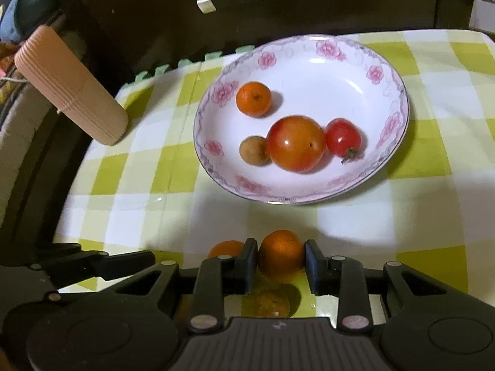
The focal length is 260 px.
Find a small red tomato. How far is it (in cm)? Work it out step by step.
Pixel: (342, 137)
Opposite edges: (326, 141), (361, 135)
Apparent span = √((361 − 326)² + (141 − 135)²) = 36 px
Actual span ≈ 2.7 cm
Distance = focal length × actual span / apparent span = 260 × 2.7 / 36 = 19.5 cm
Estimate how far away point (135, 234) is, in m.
0.229
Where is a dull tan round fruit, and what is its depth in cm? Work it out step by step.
Pixel: (254, 150)
Opposite edges: (251, 136), (256, 166)
Apparent span = √((256 − 251)² + (166 − 136)²) = 30 px
Actual span ≈ 2.4 cm
Distance = focal length × actual span / apparent span = 260 × 2.4 / 30 = 20.8 cm
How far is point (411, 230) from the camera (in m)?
0.171
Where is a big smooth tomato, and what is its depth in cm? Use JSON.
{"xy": [296, 144], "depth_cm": 17.8}
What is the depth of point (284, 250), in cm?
13.2
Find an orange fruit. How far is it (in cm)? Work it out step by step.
Pixel: (281, 254)
Opposite edges: (281, 229), (281, 282)
Apparent span = 282 − 229 = 53 px
Actual span ≈ 2.9 cm
Distance = focal length × actual span / apparent span = 260 × 2.9 / 53 = 14.2 cm
